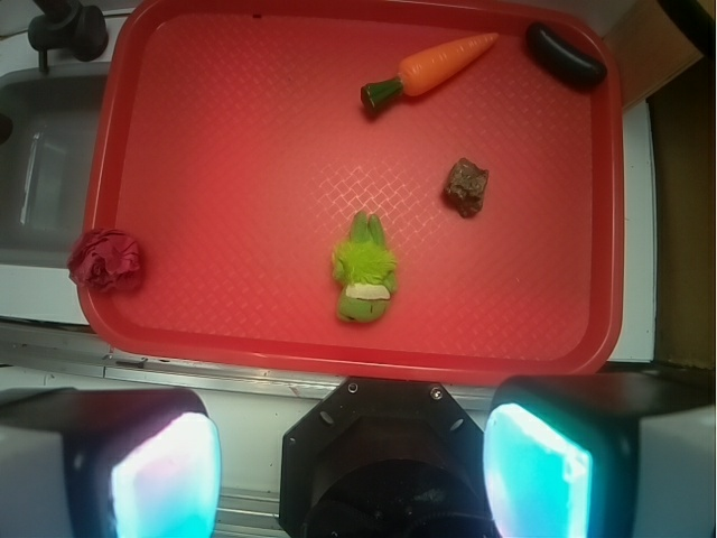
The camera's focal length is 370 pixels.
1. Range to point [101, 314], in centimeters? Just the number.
27.5
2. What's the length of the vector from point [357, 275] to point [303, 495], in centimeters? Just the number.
16.2
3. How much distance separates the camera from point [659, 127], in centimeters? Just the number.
29.6
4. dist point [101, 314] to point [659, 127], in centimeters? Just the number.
49.1
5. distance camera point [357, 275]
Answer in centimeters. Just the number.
26.6
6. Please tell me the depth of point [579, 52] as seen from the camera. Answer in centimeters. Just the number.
28.9
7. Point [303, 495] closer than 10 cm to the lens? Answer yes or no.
No.
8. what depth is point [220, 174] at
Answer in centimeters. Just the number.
29.8
